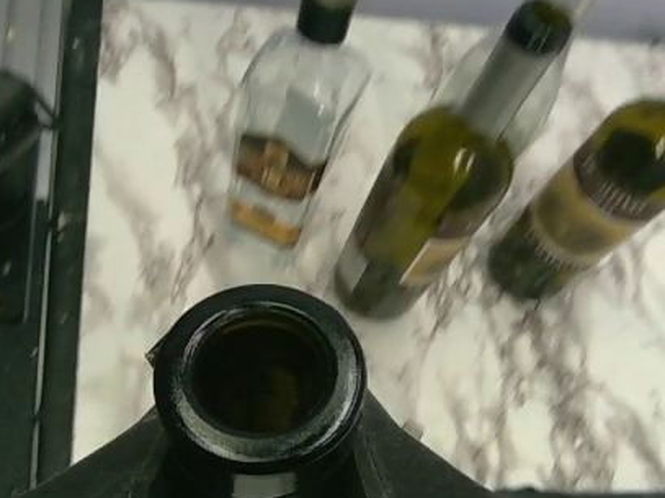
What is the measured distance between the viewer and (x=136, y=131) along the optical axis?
0.576 metres

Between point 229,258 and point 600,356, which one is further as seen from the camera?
point 600,356

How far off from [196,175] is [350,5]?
0.269 m

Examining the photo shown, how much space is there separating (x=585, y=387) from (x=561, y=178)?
194 mm

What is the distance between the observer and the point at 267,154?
417mm

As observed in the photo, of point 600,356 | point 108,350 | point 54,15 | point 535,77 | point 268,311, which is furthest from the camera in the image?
point 54,15

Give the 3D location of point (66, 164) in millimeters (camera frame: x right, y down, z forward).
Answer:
(-231, -73, 552)

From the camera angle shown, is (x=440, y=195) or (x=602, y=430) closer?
(x=440, y=195)

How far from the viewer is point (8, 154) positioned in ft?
1.364

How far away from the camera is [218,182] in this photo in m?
0.569

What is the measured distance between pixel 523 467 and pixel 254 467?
0.473 meters

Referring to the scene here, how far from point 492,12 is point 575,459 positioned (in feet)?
1.710

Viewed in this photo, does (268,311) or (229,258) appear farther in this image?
(229,258)

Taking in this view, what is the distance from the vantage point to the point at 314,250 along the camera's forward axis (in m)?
0.557

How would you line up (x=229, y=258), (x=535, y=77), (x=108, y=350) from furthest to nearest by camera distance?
(x=229, y=258) > (x=108, y=350) > (x=535, y=77)

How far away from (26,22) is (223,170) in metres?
0.244

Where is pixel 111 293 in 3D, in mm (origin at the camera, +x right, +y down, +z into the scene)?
(-175, 35, 498)

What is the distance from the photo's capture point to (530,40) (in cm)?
30.3

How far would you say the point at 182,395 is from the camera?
8.9 centimetres

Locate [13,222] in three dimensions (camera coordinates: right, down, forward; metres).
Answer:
(-0.253, -0.021, 0.498)

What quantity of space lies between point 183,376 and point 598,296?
0.578m

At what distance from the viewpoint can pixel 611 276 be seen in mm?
617

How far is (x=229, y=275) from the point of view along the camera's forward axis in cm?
52.9
